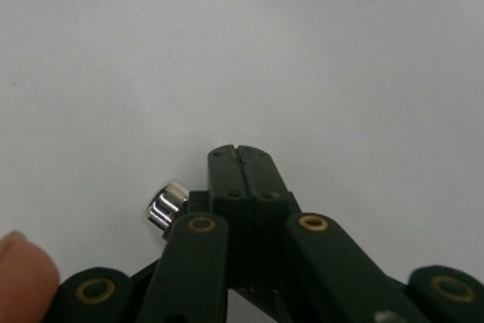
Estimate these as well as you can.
What gripper opening do I need for the little silver cap? Tell me briefly. Close to 1.0 cm.
Longest visible extent of the little silver cap? Tell me briefly. Estimated 1.8 cm.
